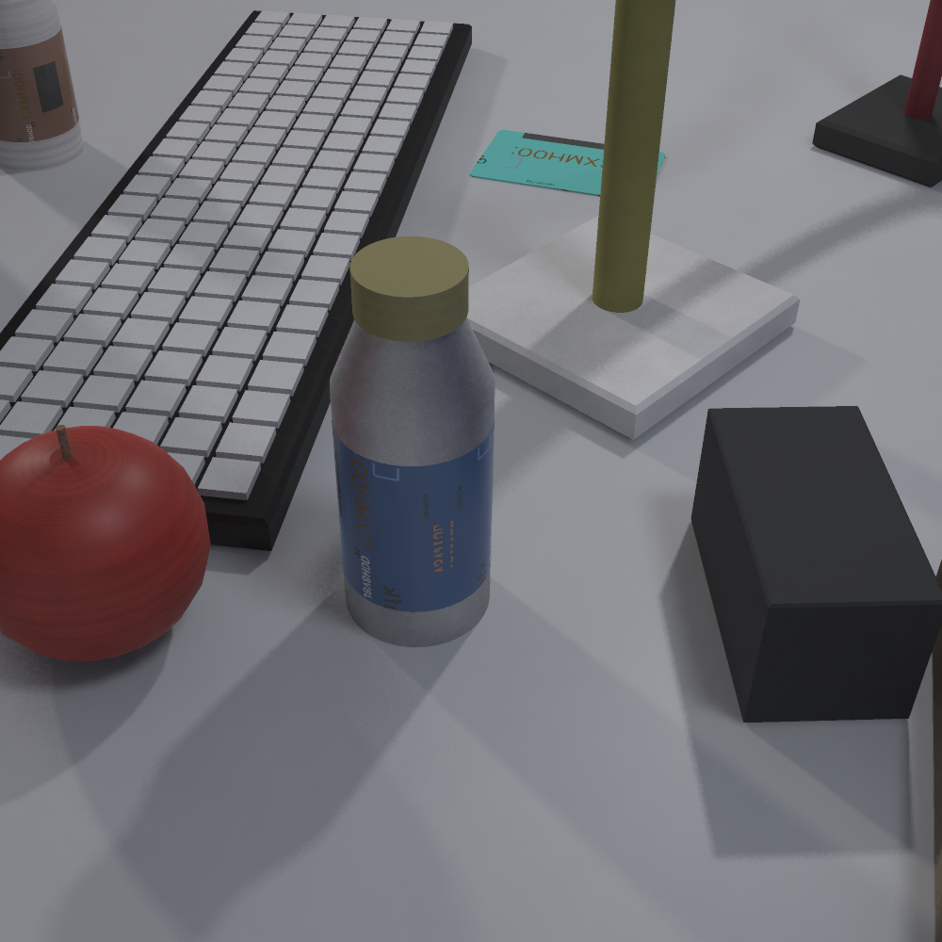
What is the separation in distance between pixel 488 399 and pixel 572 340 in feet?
0.49

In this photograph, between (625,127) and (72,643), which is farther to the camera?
(625,127)

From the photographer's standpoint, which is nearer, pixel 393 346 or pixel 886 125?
pixel 393 346

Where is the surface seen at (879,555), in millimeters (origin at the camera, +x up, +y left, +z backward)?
(-23, -110, -344)

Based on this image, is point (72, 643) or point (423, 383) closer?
point (423, 383)

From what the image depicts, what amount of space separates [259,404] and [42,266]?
0.539 feet

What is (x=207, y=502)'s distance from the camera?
1.342 feet

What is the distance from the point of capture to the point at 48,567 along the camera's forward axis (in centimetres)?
33.5

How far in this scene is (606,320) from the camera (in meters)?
0.49

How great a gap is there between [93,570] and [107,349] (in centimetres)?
15.5

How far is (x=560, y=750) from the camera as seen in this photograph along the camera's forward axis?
0.35m

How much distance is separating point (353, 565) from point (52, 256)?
0.26 meters

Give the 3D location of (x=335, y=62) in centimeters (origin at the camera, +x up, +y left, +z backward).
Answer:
(21.6, 7.2, -67.9)

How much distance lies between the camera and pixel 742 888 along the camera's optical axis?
1.047ft

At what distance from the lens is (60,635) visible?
0.34 meters

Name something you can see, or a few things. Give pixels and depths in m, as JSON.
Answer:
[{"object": "card", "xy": [544, 162], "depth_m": 0.627}, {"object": "bottle", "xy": [414, 446], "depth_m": 0.333}]

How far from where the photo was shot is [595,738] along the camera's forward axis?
0.35 m

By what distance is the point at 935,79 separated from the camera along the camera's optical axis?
622 mm
